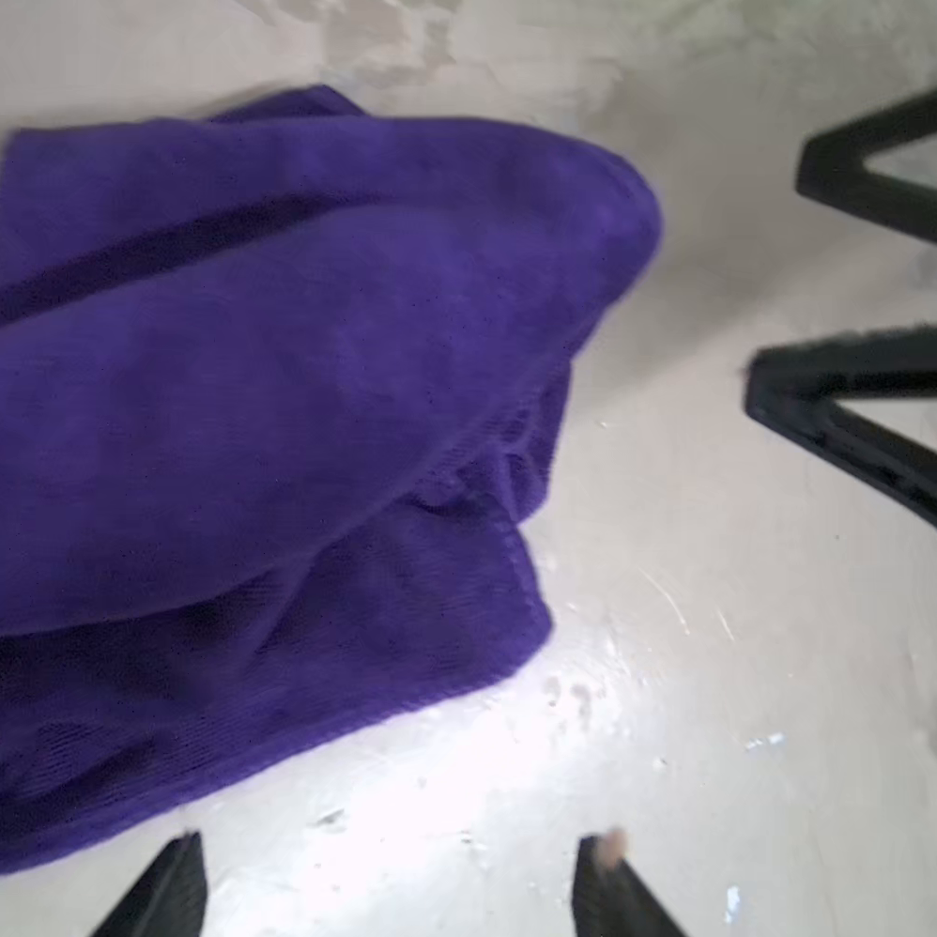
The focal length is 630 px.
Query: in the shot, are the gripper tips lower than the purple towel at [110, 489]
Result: Yes
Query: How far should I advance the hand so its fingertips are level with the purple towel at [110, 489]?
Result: 32 millimeters
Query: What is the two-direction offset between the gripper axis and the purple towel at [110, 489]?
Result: Left: 46 millimeters / up: 34 millimeters
